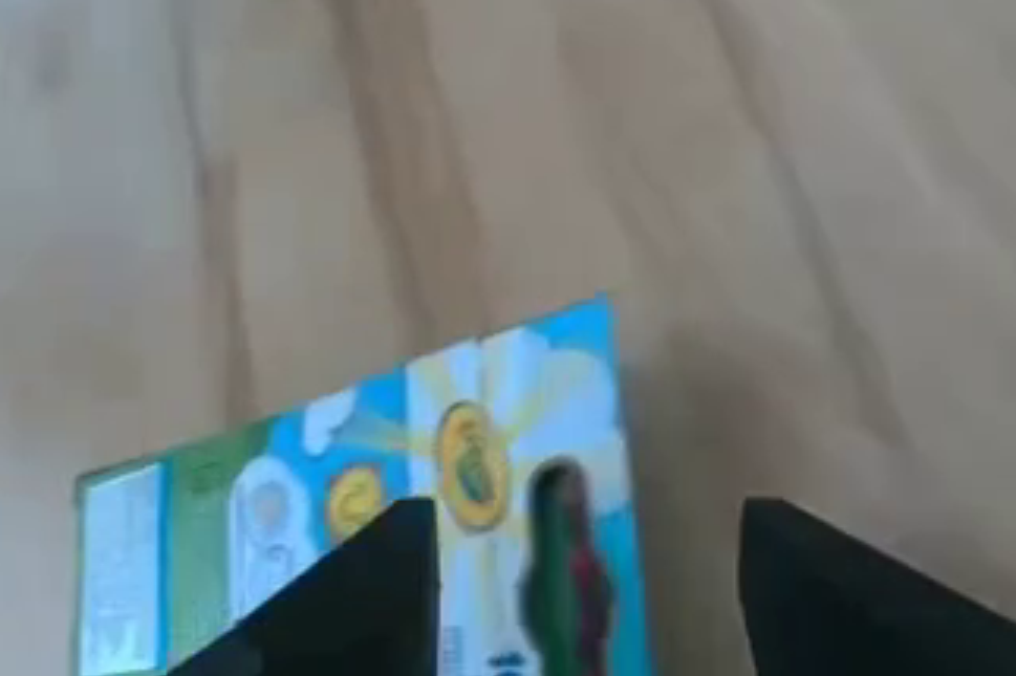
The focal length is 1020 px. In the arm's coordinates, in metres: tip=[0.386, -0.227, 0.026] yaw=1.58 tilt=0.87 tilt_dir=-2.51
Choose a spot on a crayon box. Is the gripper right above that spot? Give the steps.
Crayon box: at (495, 586)
Going straight down, the gripper lands at: (615, 554)
Error right in the image: about -0.016 m
Error up in the image: about -0.002 m
Image right, in the arm's axes = (cos(yaw), sin(yaw)) = (cos(1.58), sin(1.58)) = (-0.009, 1.000)
Image up, in the arm's axes = (-sin(yaw), cos(yaw)) = (-1.000, -0.009)
Move = error right * image right + error up * image up = -0.016 * (-0.009, 1.000) + (-0.002) * (-1.000, -0.009) = (0.002, -0.016) m
Target = tip + move = (0.386, -0.227) + (0.002, -0.016) = (0.388, -0.243) m
Distance to move = sqrt(0.002^2 + (-0.016)^2) = 0.016 m
Lined up (within 0.02 m)? 0.016 < 0.02, so yes
